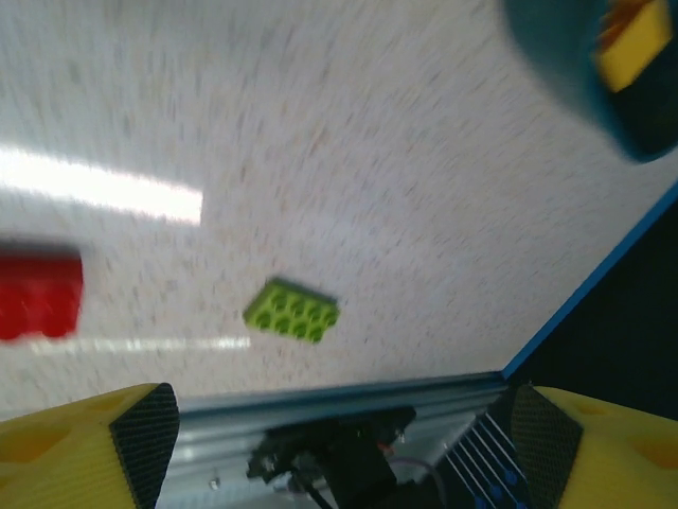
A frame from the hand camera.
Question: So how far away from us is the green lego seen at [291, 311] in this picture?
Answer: From where the picture was taken, the green lego seen at [291, 311] is about 260 millimetres away.

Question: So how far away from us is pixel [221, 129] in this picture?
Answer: From where the picture was taken, pixel [221, 129] is about 180 millimetres away.

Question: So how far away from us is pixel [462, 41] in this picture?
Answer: From where the picture was taken, pixel [462, 41] is about 210 millimetres away.

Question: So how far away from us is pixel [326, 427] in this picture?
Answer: From where the picture was taken, pixel [326, 427] is about 397 millimetres away.

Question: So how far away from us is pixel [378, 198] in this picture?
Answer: From where the picture was taken, pixel [378, 198] is about 251 millimetres away.

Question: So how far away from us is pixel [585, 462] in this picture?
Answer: From where the picture was taken, pixel [585, 462] is about 67 millimetres away.

